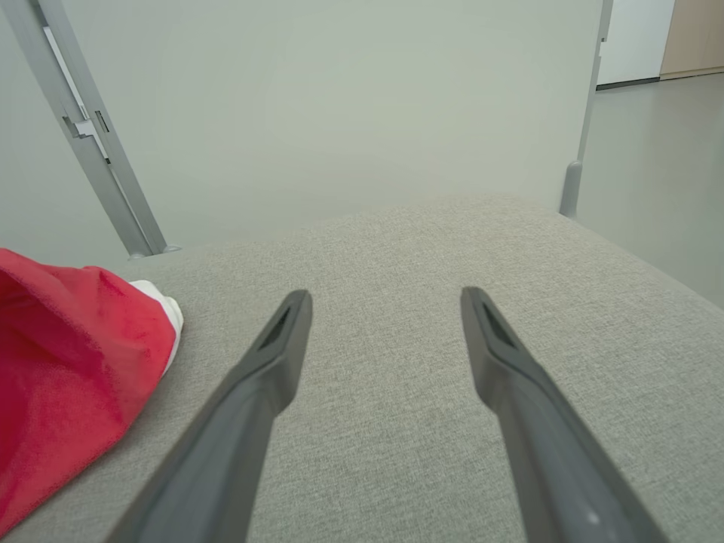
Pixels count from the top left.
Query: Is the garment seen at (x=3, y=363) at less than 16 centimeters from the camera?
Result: nope
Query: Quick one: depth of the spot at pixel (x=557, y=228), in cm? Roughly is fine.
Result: 39 centimeters from the camera.
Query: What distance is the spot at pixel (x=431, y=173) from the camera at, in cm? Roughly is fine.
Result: The spot at pixel (x=431, y=173) sits about 82 centimeters away.
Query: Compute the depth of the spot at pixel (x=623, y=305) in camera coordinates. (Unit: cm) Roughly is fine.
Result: That's 28 centimeters.
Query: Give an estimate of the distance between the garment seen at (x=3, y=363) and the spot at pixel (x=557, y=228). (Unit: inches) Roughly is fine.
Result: About 18 inches apart.
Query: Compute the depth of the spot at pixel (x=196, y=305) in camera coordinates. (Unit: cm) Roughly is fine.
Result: Roughly 33 centimeters.
